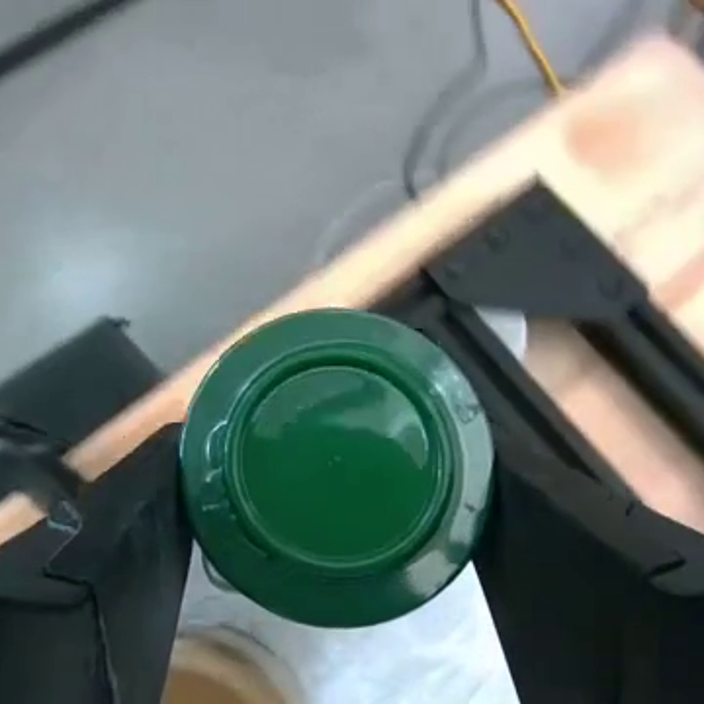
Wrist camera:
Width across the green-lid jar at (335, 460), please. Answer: about 4.3 cm
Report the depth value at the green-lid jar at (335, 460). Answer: about 8.7 cm
